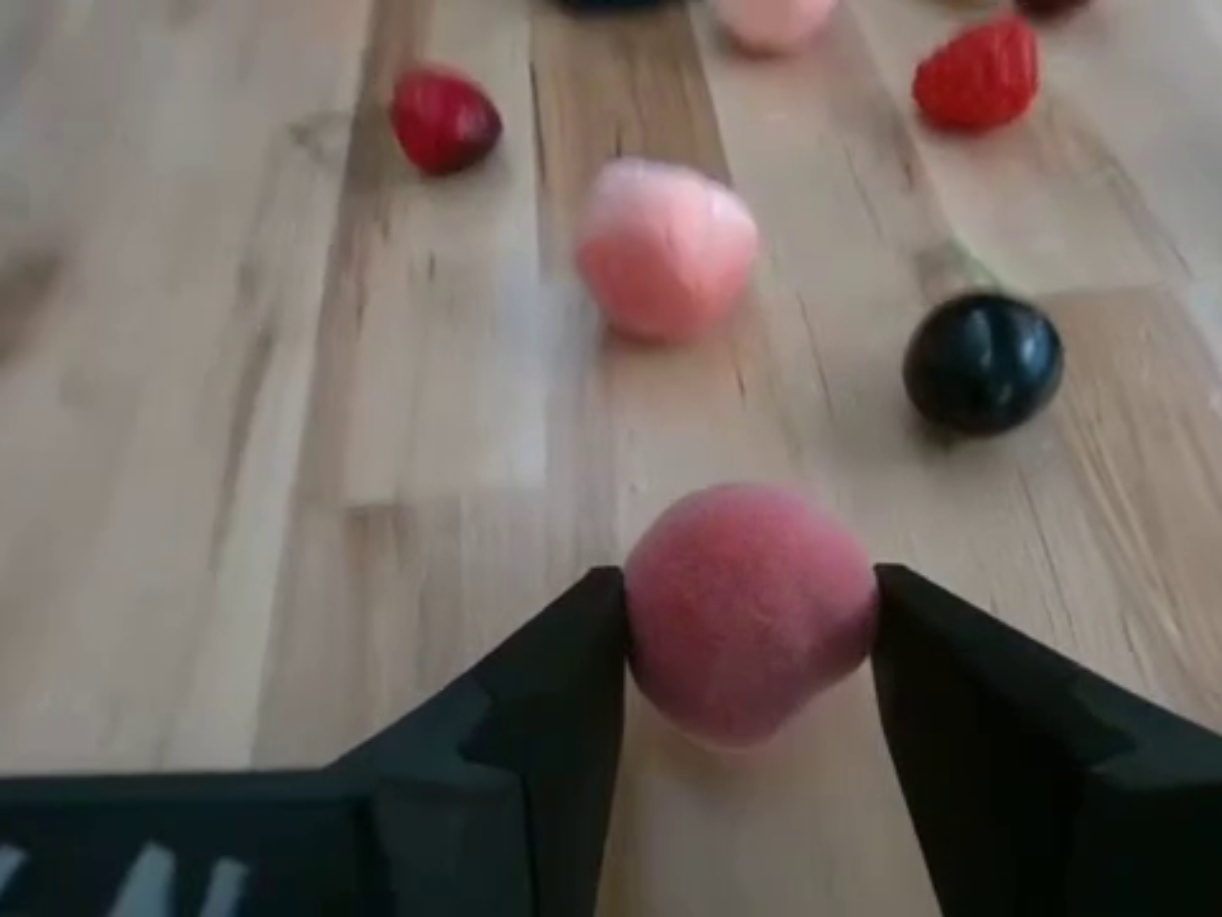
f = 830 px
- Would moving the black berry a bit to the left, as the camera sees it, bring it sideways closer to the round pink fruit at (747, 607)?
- Yes
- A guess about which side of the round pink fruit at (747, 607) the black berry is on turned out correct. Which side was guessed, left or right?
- Right
